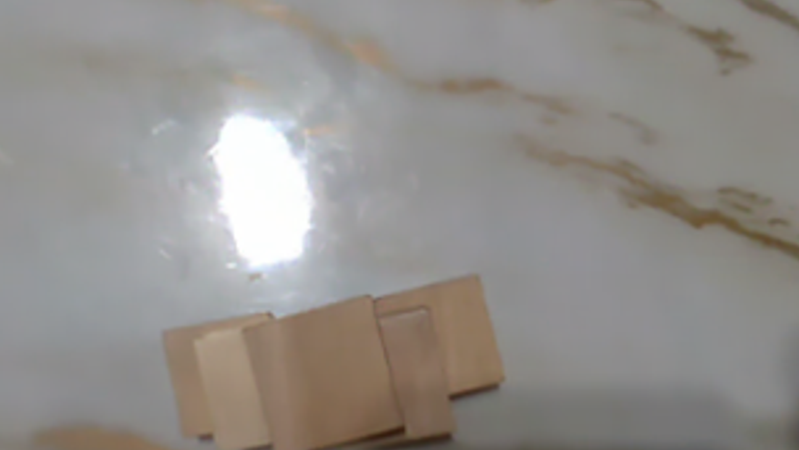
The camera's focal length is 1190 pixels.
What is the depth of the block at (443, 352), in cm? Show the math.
Real size ≈ 2.9 cm
Edges: (427, 288), (454, 392)
Size in the image = √((454 − 427)² + (392 − 288)²) = 107 px
Depth = focal length × real size / size in the image = 1190 × 2.9 / 107 = 32.3 cm
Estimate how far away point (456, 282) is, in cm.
31.7
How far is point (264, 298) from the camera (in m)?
0.348
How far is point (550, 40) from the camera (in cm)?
34.6
